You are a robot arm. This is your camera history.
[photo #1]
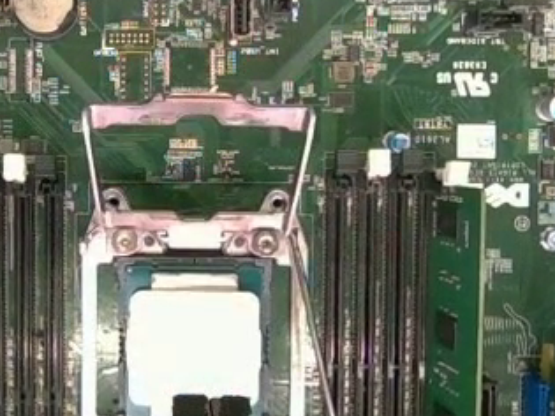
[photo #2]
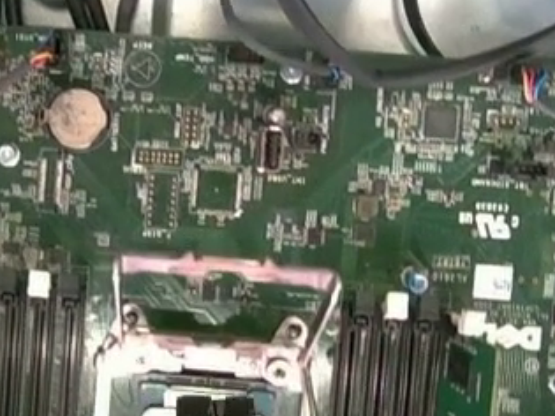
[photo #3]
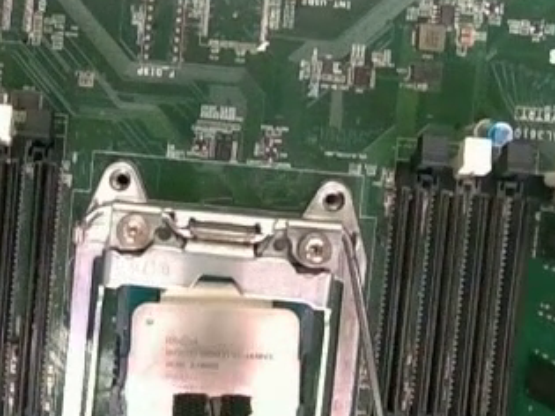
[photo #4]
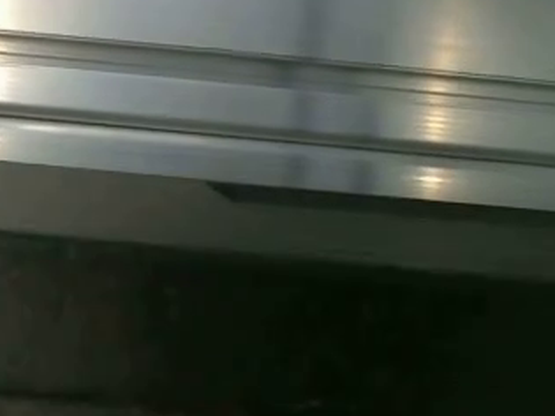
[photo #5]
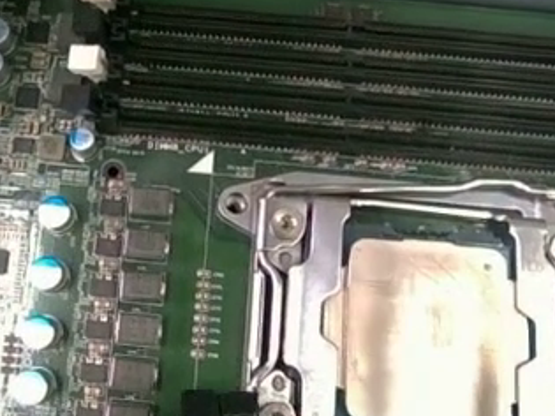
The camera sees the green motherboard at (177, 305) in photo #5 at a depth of 173 mm.
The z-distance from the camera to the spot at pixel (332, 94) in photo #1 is 237 mm.
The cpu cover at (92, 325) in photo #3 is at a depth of 180 mm.
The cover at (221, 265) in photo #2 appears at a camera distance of 241 mm.
